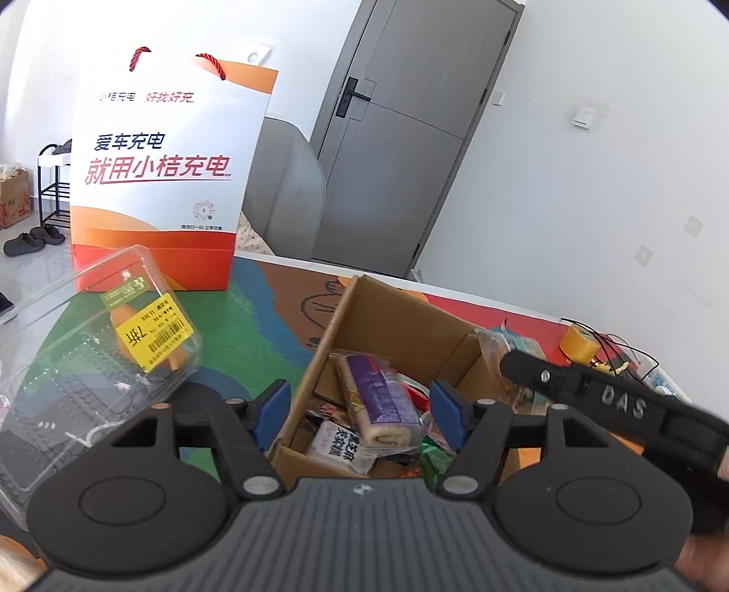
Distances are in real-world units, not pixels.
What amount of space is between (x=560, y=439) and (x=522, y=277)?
137.4cm

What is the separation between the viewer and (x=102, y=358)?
180 mm

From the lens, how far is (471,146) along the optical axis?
180.6 centimetres

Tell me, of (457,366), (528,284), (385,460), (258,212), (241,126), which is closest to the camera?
(385,460)

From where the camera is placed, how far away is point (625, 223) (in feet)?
2.757

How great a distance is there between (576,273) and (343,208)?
1348mm

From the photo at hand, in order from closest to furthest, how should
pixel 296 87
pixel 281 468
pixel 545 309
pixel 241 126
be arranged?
pixel 281 468
pixel 241 126
pixel 545 309
pixel 296 87

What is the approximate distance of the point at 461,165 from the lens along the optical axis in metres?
1.887

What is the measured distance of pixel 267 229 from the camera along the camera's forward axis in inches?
35.80

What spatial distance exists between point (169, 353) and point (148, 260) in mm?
78

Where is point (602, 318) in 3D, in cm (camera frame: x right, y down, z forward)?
(76.1, 6.6, 89.3)

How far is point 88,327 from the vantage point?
0.582 ft

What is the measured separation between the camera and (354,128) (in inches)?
66.97

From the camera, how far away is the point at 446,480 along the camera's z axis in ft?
0.200

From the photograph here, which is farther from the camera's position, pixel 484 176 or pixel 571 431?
pixel 484 176

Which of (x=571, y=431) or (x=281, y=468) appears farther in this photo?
(x=281, y=468)

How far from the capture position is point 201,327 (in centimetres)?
33.5

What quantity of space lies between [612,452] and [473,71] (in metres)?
2.119

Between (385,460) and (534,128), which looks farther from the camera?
(534,128)

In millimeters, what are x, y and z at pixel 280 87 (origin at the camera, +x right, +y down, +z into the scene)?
(-430, -1090, 1494)

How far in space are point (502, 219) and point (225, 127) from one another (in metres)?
1.440

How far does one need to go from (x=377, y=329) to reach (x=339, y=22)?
5.797 ft

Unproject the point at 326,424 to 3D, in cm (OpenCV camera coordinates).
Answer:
(-2.8, 9.6, 24.0)
